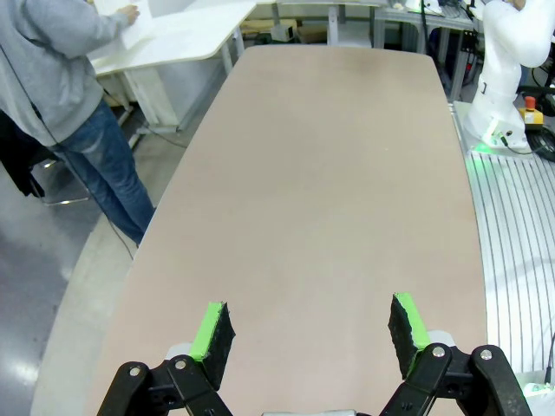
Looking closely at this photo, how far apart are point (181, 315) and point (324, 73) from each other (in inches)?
27.94

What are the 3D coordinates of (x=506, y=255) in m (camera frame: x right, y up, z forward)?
(0.517, -0.095, 0.579)

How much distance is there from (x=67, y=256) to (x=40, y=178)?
1088 millimetres

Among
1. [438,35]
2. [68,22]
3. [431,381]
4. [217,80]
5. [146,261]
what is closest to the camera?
[431,381]

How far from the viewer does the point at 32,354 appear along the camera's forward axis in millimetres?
1330

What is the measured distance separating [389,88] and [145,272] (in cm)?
71.6

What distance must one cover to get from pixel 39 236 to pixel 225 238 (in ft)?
7.035

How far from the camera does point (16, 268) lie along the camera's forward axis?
1.704 meters

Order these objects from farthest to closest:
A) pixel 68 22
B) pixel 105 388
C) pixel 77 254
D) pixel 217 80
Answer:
pixel 217 80, pixel 77 254, pixel 68 22, pixel 105 388

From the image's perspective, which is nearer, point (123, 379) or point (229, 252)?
point (123, 379)

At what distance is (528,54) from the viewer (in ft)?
1.649

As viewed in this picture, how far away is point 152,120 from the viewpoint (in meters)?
2.308

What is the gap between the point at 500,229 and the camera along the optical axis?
61.8 centimetres

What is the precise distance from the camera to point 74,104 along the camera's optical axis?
2.634 feet

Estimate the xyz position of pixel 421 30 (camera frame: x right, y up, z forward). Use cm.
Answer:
(88.5, 113.8, 157.9)

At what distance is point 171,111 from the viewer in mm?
2190

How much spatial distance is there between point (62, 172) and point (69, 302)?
126.6 cm

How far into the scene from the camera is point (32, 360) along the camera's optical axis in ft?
4.280

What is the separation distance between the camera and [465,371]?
0.079m

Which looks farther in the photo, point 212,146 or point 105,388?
point 212,146

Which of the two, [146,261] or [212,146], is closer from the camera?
[146,261]

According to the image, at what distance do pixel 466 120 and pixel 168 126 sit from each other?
83.40 inches

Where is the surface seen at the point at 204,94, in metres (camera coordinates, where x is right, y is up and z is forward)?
(-0.646, 1.035, 2.532)
